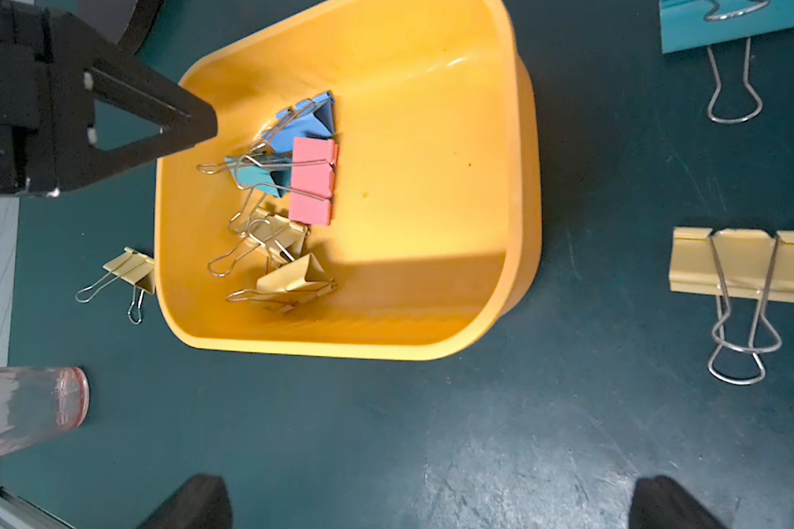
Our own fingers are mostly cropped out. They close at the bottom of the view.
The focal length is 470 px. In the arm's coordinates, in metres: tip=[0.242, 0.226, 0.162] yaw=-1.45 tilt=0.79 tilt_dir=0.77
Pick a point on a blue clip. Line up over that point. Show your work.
Blue clip: pixel (758, 10)
Going straight down, the gripper lands at: (586, 394)
Gap right in the image ≈ 0.077 m
Gap up in the image ≈ 0.151 m
Image right, in the arm's axes = (cos(yaw), sin(yaw)) = (cos(-1.45), sin(-1.45)) = (0.121, -0.993)
Image up, in the arm's axes = (-sin(yaw), cos(yaw)) = (0.993, 0.121)
Move = gap right × image right + gap up × image up = 0.077 × (0.121, -0.993) + 0.151 × (0.993, 0.121) = (0.159, -0.058) m
New position = tip + move = (0.242, 0.226) + (0.159, -0.058) = (0.401, 0.168) m
Length of the move = √(0.159² + (-0.058)²) = 0.169 m
Already lined up (within 0.02 m)? 0.169 ≥ 0.02, so no
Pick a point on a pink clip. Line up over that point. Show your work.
Pink clip: pixel (314, 151)
Going straight down, the gripper lands at: (586, 394)
Gap right in the image ≈ -0.159 m
Gap up in the image ≈ 0.129 m
Image right, in the arm's axes = (cos(yaw), sin(yaw)) = (cos(-1.45), sin(-1.45)) = (0.121, -0.993)
Image up, in the arm's axes = (-sin(yaw), cos(yaw)) = (0.993, 0.121)
Move = gap right × image right + gap up × image up = -0.159 × (0.121, -0.993) + 0.129 × (0.993, 0.121) = (0.109, 0.173) m
New position = tip + move = (0.242, 0.226) + (0.109, 0.173) = (0.351, 0.399) m
Length of the move = √(0.109² + 0.173²) = 0.204 m
Already lined up (within 0.02 m)? 0.204 ≥ 0.02, so no
